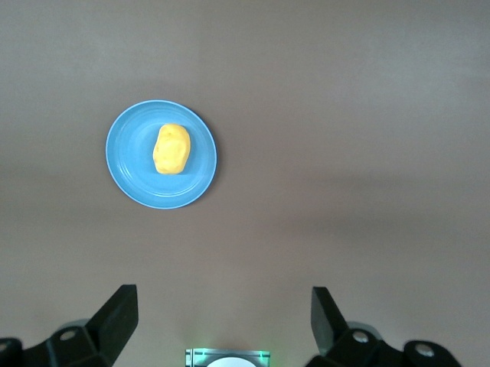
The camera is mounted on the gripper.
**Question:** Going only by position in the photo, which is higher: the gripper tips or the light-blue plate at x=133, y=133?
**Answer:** the light-blue plate at x=133, y=133

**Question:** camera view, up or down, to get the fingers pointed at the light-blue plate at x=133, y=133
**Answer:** up

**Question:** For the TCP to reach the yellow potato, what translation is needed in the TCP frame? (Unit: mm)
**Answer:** 110 left / 83 up / 346 forward

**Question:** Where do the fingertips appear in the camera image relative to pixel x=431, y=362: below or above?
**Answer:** above

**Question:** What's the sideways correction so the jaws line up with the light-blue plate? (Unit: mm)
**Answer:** 191 left

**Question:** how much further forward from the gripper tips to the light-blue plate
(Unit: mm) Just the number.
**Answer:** 390

